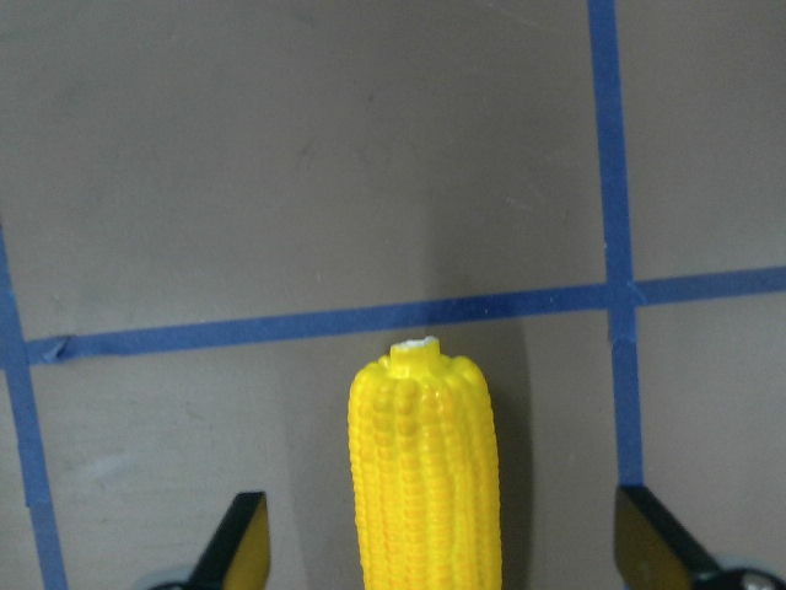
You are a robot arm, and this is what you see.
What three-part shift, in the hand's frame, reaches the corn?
0.3 centimeters left; 0.4 centimeters up; 1.9 centimeters forward
